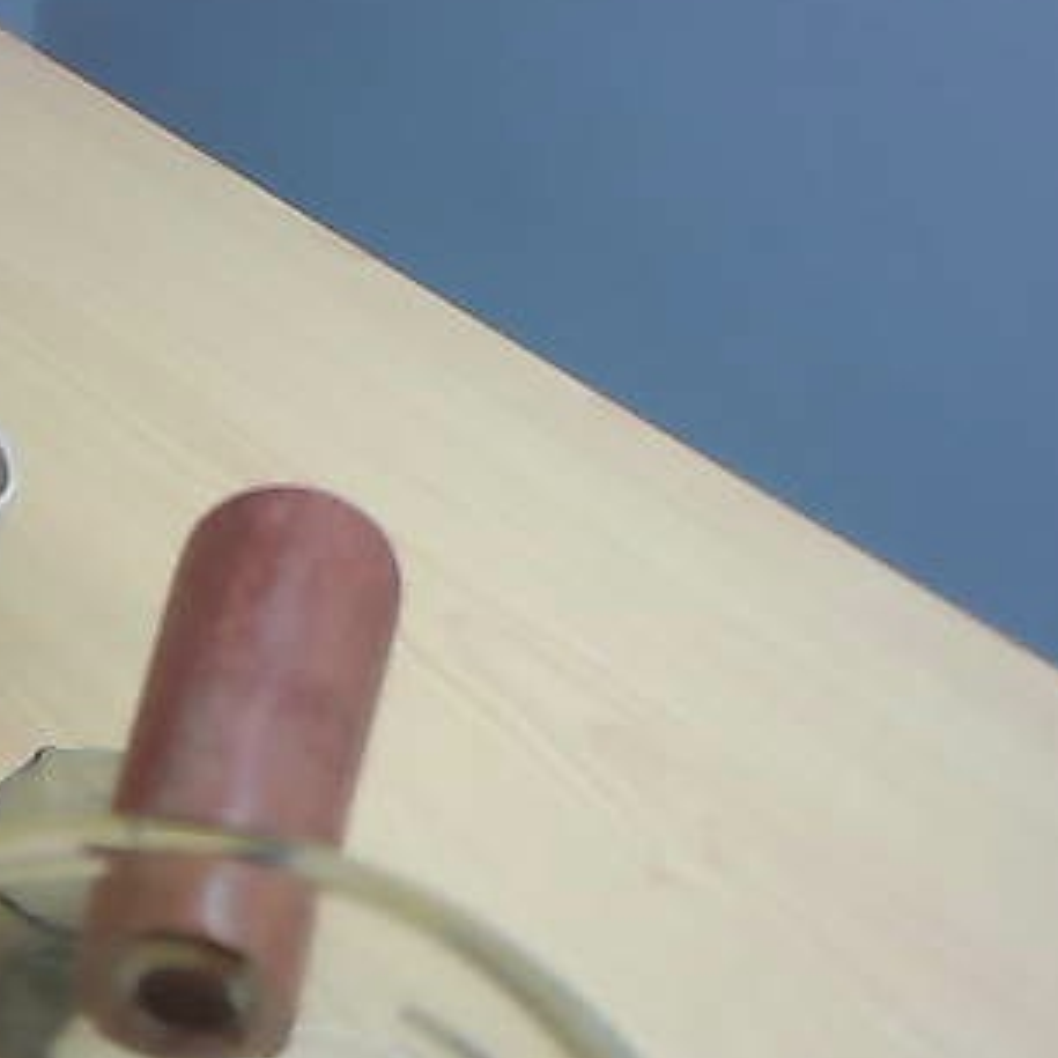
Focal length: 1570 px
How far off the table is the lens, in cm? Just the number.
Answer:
33
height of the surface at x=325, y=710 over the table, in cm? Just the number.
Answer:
26
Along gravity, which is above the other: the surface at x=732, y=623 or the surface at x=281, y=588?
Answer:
surface at x=281, y=588
